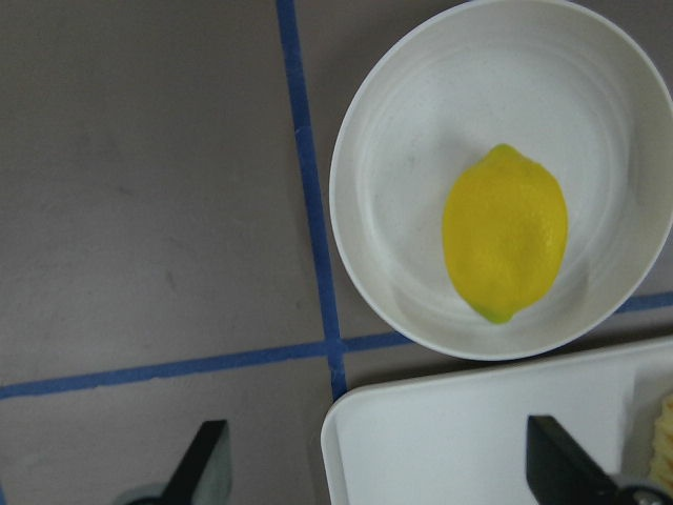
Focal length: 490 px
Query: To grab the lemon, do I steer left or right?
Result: right
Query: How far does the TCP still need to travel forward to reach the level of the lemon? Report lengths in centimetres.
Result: 8.3
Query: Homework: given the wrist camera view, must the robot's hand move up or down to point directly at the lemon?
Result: up
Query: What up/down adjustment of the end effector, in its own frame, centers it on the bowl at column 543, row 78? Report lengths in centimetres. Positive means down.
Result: -14.2
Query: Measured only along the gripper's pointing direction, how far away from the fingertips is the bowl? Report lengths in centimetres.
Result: 13.3
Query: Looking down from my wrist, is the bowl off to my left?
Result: no
